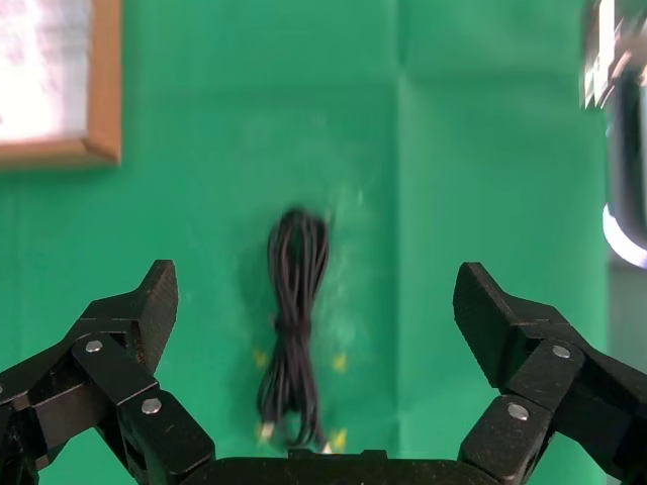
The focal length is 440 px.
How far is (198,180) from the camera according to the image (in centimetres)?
35.4

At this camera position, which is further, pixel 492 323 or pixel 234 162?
pixel 234 162

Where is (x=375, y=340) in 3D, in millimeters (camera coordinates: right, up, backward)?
(39, -75, -339)

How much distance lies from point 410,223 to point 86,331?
26.4cm

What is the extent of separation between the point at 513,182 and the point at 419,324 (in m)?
0.125

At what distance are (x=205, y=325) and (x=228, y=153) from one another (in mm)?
142

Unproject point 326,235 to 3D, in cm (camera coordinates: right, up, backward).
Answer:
(0.1, 0.5, -33.6)

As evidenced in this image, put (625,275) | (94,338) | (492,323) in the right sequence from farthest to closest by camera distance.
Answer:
(625,275) > (492,323) > (94,338)

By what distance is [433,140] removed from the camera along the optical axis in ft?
1.108

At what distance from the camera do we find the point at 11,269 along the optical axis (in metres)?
0.367

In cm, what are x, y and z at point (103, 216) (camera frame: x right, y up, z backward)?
(-18.7, 2.2, -36.1)

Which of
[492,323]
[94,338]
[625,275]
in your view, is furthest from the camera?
[625,275]

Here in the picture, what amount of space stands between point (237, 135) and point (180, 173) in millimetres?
56

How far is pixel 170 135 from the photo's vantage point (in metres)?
0.356

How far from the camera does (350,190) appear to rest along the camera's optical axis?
342 millimetres

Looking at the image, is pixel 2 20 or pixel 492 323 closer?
pixel 492 323

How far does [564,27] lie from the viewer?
332 mm

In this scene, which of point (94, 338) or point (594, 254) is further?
point (594, 254)

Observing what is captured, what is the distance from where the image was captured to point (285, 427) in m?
0.321

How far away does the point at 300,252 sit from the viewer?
1.085ft

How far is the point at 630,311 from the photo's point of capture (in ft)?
1.062

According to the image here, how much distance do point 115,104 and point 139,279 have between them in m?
0.147

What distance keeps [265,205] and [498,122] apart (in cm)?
18.5
